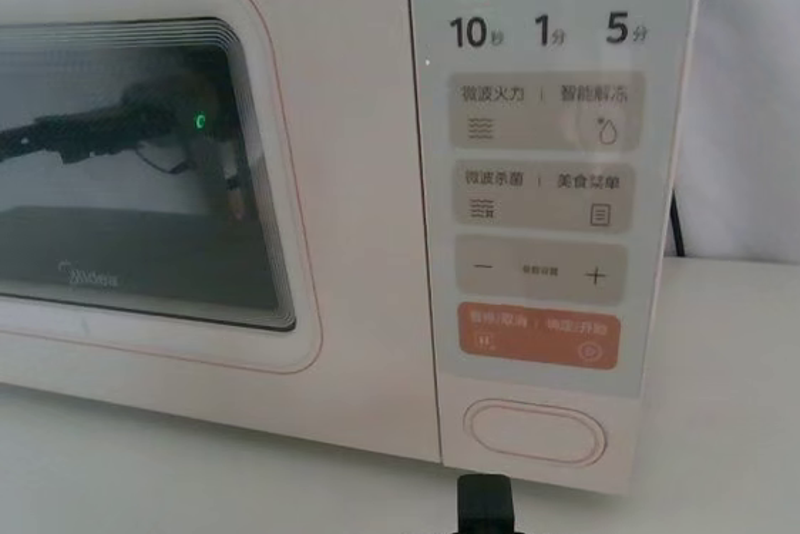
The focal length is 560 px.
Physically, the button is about 5.7 cm in length.
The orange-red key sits 20.3 cm from the camera.
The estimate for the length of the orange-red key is 5.8 cm.
